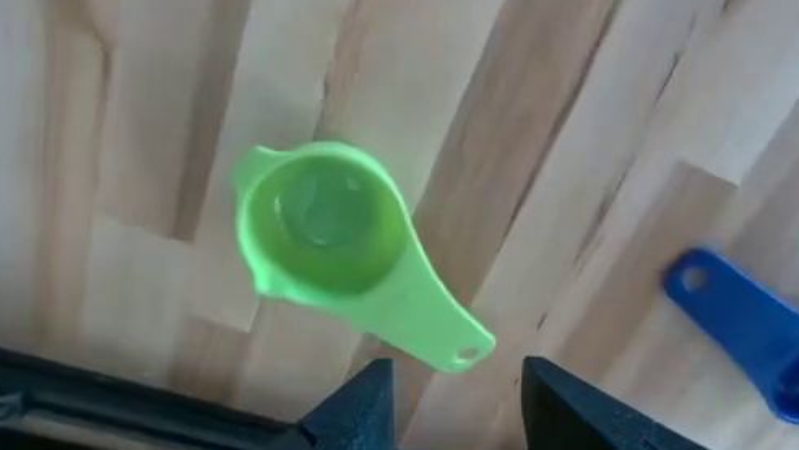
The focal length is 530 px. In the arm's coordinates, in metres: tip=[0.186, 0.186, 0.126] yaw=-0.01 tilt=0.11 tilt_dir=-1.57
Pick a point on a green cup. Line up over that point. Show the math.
Green cup: pixel (323, 239)
Where the gripper would land: (438, 190)
Offset right in the image ≈ -0.051 m
Offset up in the image ≈ -0.021 m
Image right, in the arm's axes = (cos(yaw), sin(yaw)) = (cos(-0.01), sin(-0.01)) = (1.000, -0.010)
Image up, in the arm's axes = (-sin(yaw), cos(yaw)) = (0.010, 1.000)
Move = offset right × image right + offset up × image up = -0.051 × (1.000, -0.010) + (-0.021) × (0.010, 1.000) = (-0.051, -0.020) m
New position = tip + move = (0.186, 0.186) + (-0.051, -0.020) = (0.135, 0.166) m
Length of the move = √((-0.051)² + (-0.020)²) = 0.055 m
Lined up before the move (within 0.02 m)? 0.055 ≥ 0.02, so no
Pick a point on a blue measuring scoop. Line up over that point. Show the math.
Blue measuring scoop: pixel (786, 361)
Where the gripper would land: (438, 190)
Offset right in the image ≈ 0.171 m
Offset up in the image ≈ -0.081 m
Image right, in the arm's axes = (cos(yaw), sin(yaw)) = (cos(-0.01), sin(-0.01)) = (1.000, -0.010)
Image up, in the arm's axes = (-sin(yaw), cos(yaw)) = (0.010, 1.000)
Move = offset right × image right + offset up × image up = 0.171 × (1.000, -0.010) + (-0.081) × (0.010, 1.000) = (0.170, -0.083) m
New position = tip + move = (0.186, 0.186) + (0.170, -0.083) = (0.356, 0.103) m
Length of the move = √(0.170² + (-0.083)²) = 0.189 m
Lined up before the move (within 0.02 m)? 0.189 ≥ 0.02, so no
